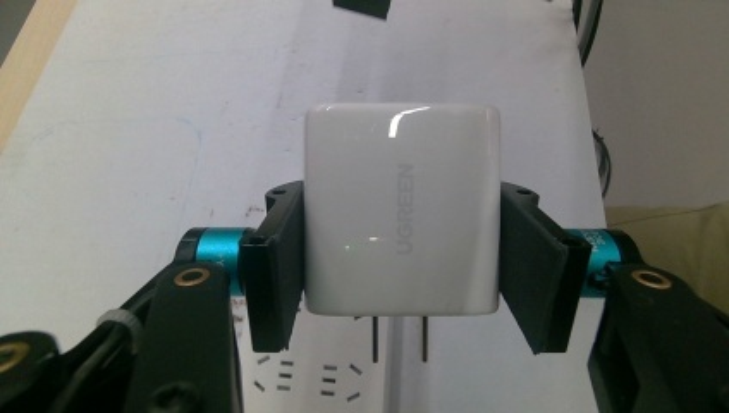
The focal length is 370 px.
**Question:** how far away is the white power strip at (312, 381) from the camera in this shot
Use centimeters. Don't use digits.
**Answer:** twenty centimetres

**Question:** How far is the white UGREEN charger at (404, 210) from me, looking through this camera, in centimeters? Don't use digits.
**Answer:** nine centimetres

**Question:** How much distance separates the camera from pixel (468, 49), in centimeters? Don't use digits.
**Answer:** thirty-one centimetres

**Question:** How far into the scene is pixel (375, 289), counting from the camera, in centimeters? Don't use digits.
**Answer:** nine centimetres

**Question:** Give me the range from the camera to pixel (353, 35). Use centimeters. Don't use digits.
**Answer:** thirty-three centimetres

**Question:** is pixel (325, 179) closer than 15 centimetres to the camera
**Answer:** yep

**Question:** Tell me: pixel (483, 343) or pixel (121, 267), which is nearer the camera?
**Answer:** pixel (483, 343)

